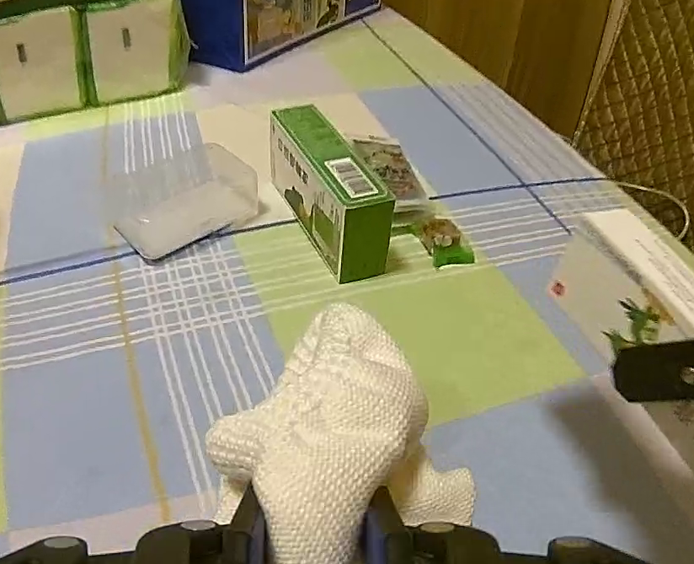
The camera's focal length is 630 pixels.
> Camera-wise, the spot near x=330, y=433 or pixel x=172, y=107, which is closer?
the spot near x=330, y=433
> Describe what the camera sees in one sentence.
A black gripper holds a bunched white textured fabric item over a table with a blue, green and white checked cover, with a green box, a clear plastic container, small packets and other boxes around it.
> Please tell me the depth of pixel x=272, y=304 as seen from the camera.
34.9 centimeters
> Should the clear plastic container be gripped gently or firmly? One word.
Gently
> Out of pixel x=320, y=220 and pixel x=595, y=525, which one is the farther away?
pixel x=320, y=220
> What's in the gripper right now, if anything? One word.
Cloth
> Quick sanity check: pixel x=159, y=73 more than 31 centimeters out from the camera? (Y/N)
Y
